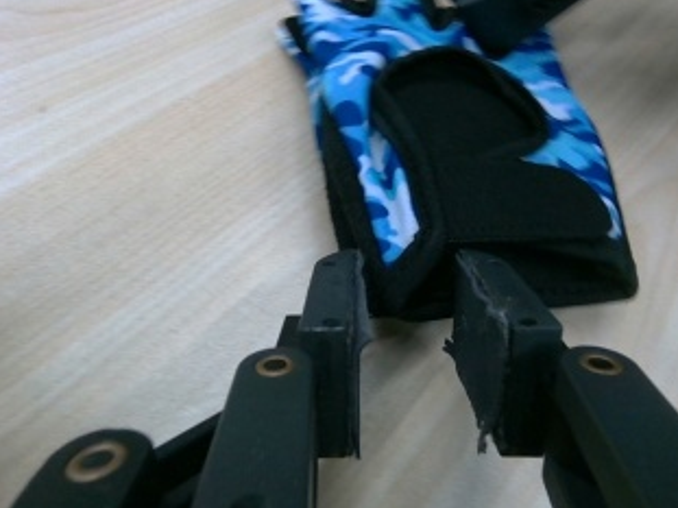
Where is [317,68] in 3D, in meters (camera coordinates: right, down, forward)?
(-0.005, -0.046, 0.117)

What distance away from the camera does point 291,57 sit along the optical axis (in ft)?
0.526

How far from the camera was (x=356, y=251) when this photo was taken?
89 mm

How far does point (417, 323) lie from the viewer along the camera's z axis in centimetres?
11.9

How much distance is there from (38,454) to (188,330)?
3.6 cm

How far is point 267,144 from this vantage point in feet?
0.463

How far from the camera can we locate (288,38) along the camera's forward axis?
0.518ft

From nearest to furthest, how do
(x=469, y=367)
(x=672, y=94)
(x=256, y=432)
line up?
(x=256, y=432) < (x=469, y=367) < (x=672, y=94)

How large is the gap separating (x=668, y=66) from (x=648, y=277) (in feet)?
0.347

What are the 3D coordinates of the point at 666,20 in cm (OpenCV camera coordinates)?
(14.4, -10.3, 19.8)

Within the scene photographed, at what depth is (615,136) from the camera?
16.0cm

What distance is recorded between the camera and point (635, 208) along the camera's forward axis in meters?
0.145

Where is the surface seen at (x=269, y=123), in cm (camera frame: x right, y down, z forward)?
(-2.1, -4.0, 14.5)

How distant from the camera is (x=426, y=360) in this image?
114 mm

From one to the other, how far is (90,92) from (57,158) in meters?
0.025

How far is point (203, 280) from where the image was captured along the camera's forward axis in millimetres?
119

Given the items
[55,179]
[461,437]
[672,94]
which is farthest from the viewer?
[672,94]

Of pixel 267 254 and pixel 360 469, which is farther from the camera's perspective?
pixel 267 254

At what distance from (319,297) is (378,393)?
0.043 metres

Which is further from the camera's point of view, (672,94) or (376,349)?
(672,94)

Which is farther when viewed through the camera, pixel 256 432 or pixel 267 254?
pixel 267 254

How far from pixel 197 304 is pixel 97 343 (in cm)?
2.3

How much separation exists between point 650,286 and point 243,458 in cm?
12.9
